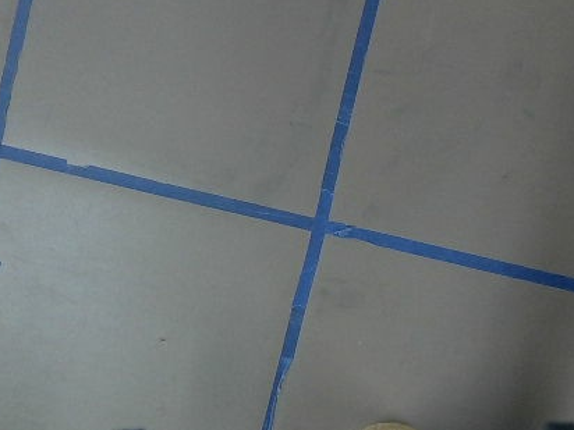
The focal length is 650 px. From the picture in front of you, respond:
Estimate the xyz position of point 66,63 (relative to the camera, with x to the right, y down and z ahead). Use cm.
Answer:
(-15.9, -10.9, 46.6)

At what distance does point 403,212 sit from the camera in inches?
18.52

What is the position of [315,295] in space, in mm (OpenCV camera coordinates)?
(21, 59, 476)

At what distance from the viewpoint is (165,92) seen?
1.531 feet

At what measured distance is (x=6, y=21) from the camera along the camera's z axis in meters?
0.465

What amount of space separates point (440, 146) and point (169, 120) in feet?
0.647

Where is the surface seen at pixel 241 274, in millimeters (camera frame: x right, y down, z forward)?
(-33, 44, 476)

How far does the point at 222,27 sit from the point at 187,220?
142 mm

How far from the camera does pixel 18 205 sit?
47.4 centimetres

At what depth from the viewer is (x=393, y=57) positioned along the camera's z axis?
0.462m

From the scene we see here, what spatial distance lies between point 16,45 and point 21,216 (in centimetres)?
12.4

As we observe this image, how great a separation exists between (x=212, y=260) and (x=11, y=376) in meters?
0.173

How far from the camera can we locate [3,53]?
0.466 metres

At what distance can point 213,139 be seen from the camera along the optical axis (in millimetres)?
469

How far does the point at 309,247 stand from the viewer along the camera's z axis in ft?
1.553

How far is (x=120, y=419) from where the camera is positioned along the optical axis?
0.485 meters

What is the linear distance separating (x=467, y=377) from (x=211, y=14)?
0.324 metres

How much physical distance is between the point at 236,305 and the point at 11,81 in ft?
0.753
